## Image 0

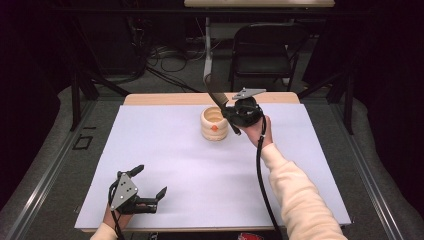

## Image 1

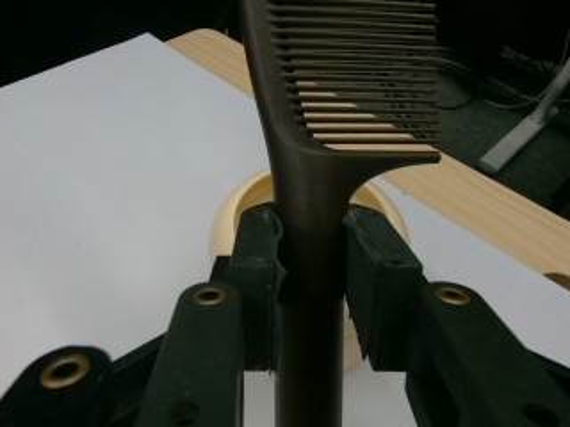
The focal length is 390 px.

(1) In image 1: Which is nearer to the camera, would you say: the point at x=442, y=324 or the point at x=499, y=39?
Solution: The point at x=442, y=324.
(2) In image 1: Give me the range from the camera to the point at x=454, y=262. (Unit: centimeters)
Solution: 29.6 cm.
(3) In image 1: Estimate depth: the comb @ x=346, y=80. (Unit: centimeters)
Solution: 9.4 cm.
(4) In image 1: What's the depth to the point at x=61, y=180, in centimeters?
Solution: 33.5 cm.
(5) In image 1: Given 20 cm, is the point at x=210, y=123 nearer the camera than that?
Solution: No.
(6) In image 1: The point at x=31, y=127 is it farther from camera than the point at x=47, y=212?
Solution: Yes.
